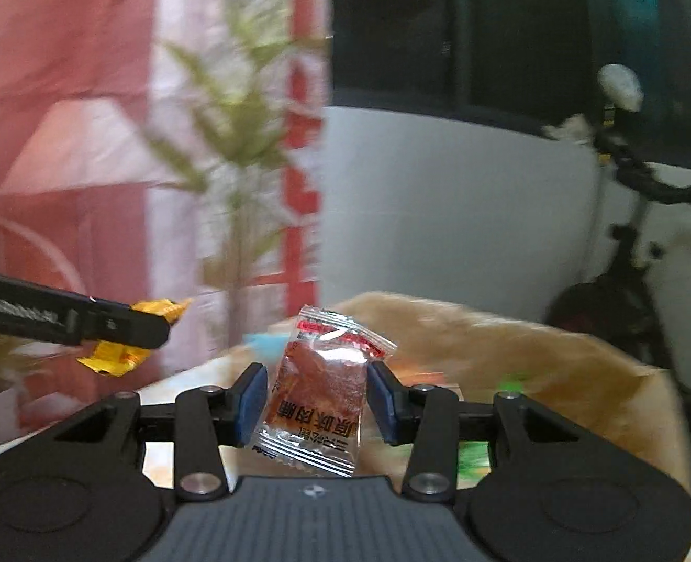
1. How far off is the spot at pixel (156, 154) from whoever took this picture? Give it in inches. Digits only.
19.3
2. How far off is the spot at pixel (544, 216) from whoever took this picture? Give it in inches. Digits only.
50.1
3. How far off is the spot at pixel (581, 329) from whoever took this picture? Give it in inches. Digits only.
44.3
